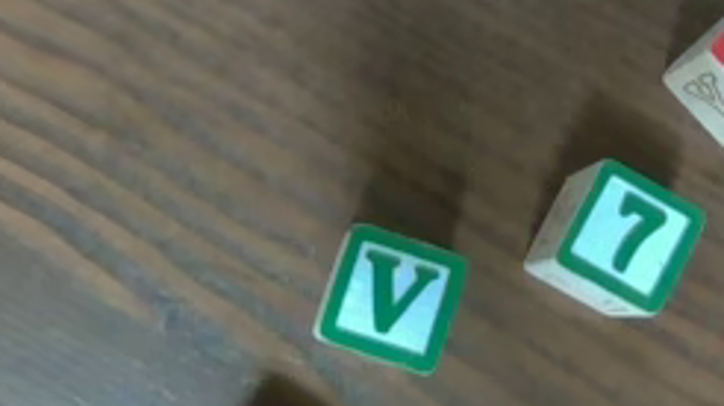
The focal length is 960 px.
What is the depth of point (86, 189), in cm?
26.3
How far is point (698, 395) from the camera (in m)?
0.263
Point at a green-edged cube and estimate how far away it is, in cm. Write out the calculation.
Pixel: (395, 280)
Edges: (330, 278), (452, 319)
Size in the image = sqrt((452 - 330)**2 + (319 - 278)**2) = 129 px
Real size ~ 3.1 cm
Distance from the camera = focal length * real size / size in the image = 960 * 3.1 / 129 = 23.1 cm
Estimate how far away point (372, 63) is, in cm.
26.8
